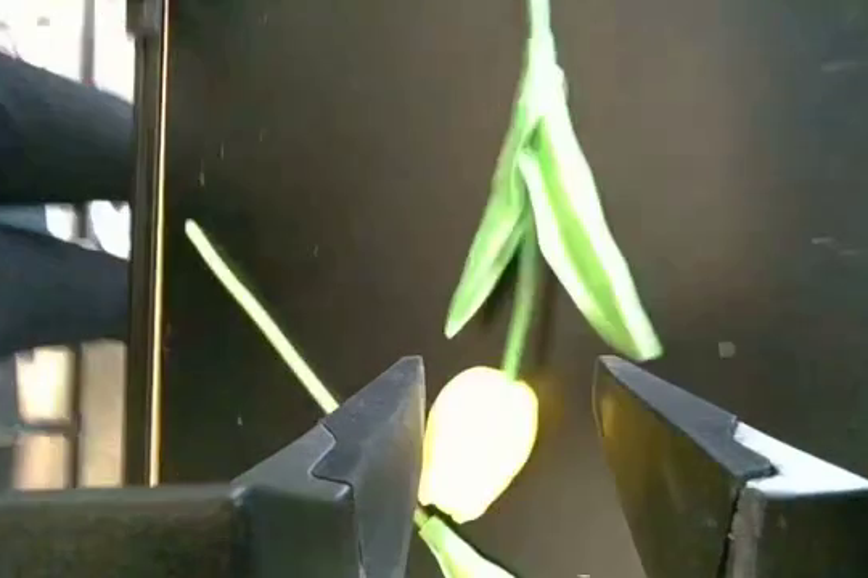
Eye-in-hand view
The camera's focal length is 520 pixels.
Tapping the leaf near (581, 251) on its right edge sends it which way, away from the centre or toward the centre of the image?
toward the centre
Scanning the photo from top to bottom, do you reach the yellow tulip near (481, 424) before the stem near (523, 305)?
no
